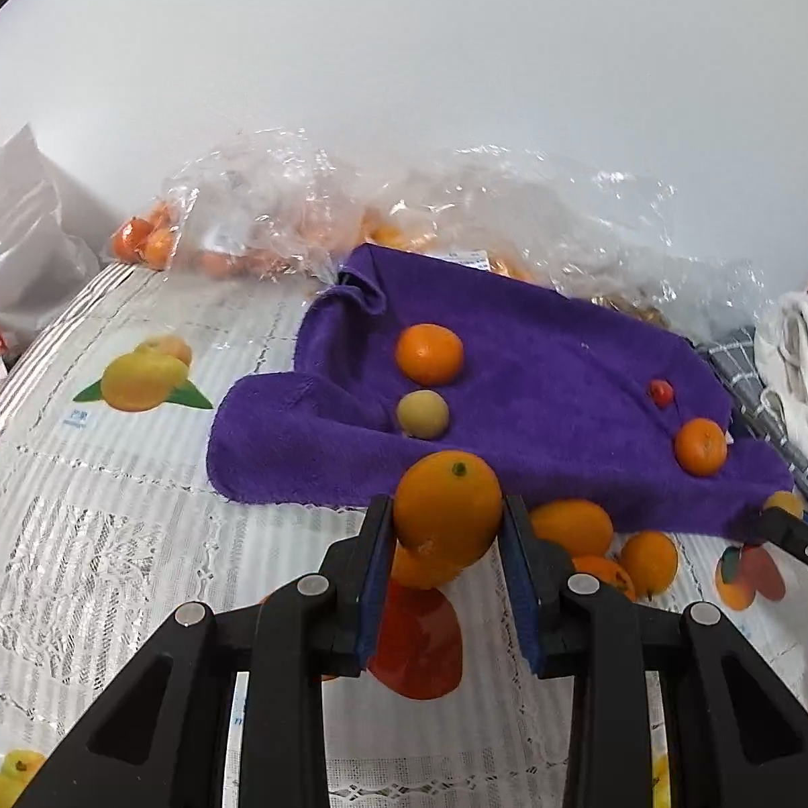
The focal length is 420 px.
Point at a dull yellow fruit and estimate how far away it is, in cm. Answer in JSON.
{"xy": [420, 413], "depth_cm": 20.3}
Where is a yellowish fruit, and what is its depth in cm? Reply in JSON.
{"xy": [170, 343], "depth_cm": 21.2}
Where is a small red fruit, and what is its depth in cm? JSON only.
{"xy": [662, 394], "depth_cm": 30.1}
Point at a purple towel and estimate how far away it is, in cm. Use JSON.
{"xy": [547, 398], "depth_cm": 27.4}
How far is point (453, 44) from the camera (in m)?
0.283
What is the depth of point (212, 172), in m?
0.253
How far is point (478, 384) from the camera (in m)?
0.262
